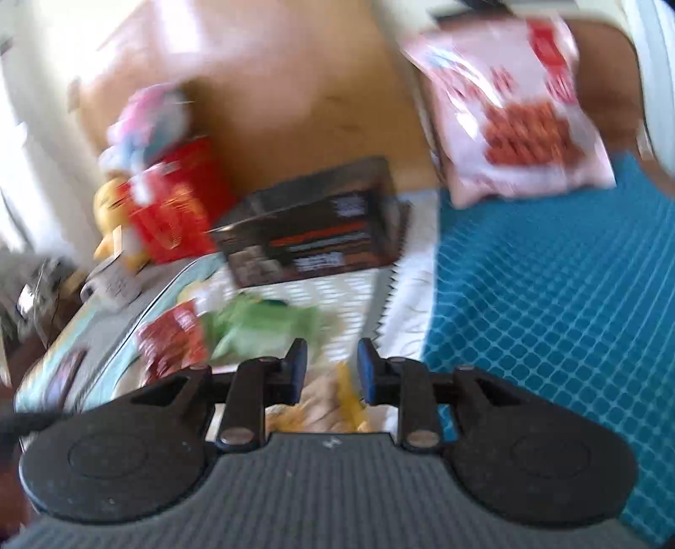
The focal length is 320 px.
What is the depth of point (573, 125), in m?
0.256
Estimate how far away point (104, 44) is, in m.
0.433
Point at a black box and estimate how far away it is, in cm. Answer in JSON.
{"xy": [338, 220], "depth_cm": 30.7}
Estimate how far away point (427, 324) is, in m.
0.213
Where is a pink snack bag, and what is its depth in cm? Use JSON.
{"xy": [514, 130], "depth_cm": 28.0}
